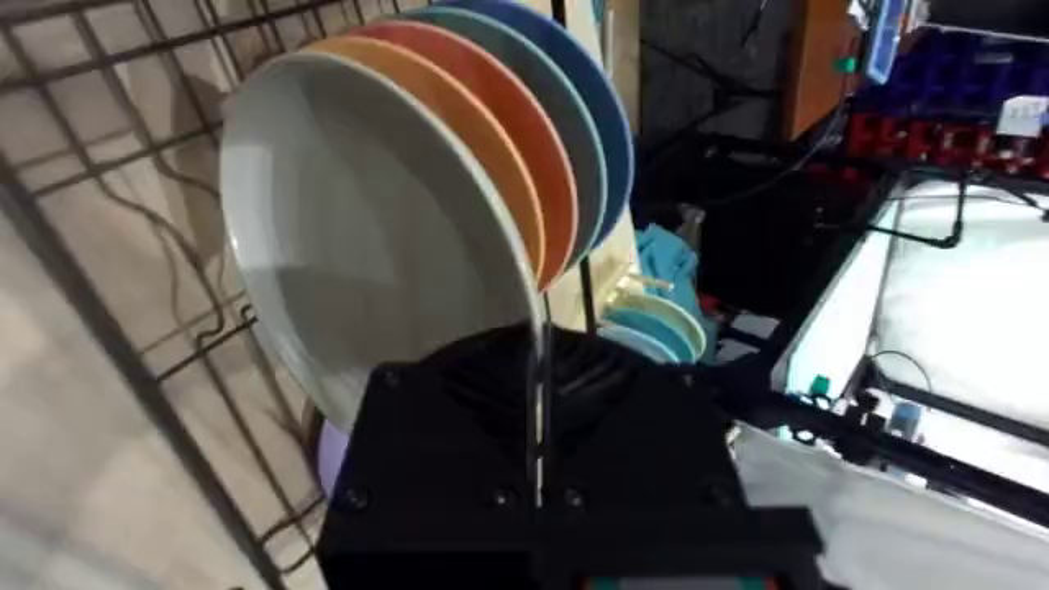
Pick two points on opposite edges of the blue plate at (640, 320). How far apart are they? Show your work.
Physical size ≈ 9.6 cm
Edge pixels: (613, 308), (693, 353)
Size in the image = sqrt((693 - 613)^2 + (353 - 308)^2) = 92 px
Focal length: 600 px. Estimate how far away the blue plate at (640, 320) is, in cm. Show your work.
Depth = focal length * physical size / size in the image = 600 * 9.6 / 92 = 62.6 cm
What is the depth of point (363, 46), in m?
0.27
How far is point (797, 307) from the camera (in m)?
1.70
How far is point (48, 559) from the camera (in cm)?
32.2
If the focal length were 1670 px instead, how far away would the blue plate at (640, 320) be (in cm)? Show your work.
Depth = focal length * physical size / size in the image = 1670 * 9.6 / 92 = 174.3 cm
